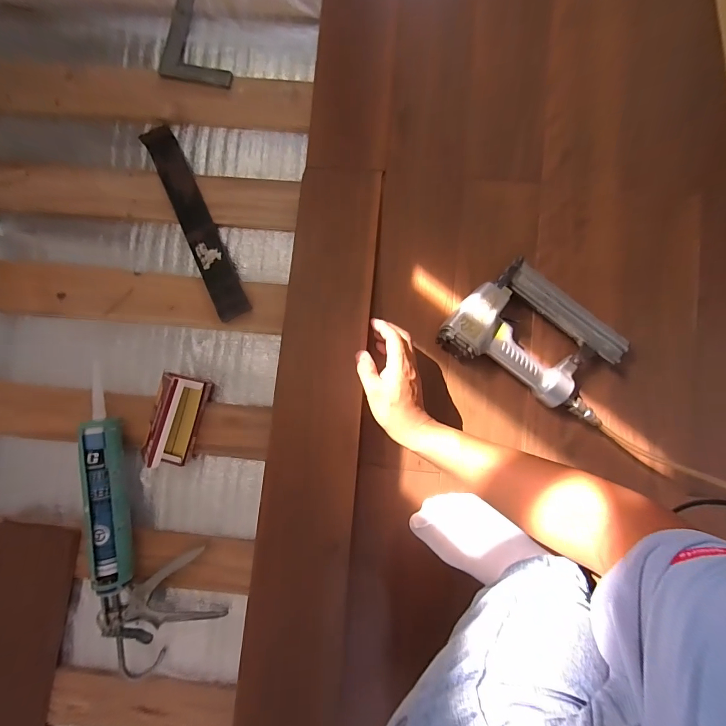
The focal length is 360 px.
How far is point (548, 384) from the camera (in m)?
0.491
